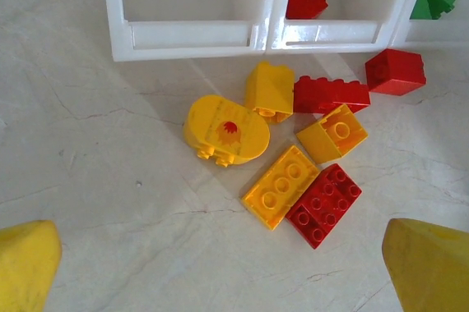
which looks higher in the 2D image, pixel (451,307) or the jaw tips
the jaw tips
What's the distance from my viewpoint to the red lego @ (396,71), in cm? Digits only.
29.2
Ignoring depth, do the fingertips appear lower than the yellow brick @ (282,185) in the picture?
yes
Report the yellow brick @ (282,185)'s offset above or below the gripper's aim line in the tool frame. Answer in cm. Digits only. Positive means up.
-9.0
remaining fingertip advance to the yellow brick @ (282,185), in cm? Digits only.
13.9
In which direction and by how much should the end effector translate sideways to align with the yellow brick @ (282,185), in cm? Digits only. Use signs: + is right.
+5.1
